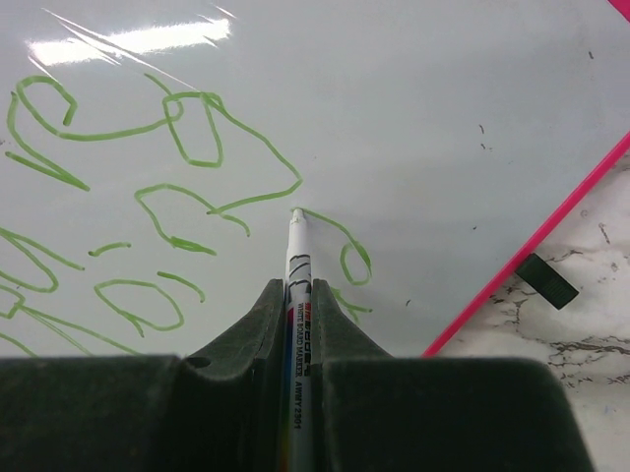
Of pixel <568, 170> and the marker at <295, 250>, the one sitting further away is pixel <568, 170>.
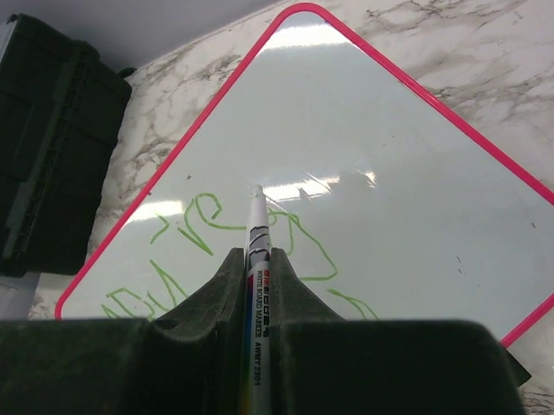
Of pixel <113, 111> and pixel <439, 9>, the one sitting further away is pixel <113, 111>.
